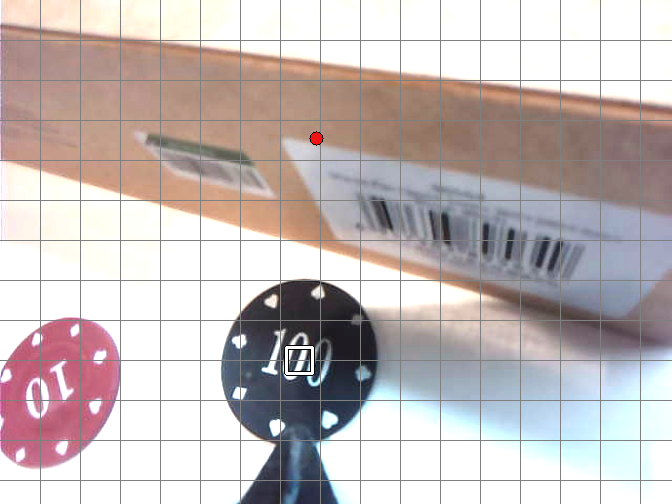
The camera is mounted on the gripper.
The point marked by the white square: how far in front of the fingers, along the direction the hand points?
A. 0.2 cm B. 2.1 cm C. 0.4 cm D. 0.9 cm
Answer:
B
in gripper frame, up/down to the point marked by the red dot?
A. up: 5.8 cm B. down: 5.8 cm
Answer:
A
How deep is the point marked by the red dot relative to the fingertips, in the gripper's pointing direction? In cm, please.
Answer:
0.9 cm.
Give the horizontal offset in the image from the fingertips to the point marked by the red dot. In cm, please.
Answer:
Right: 0.5 cm.
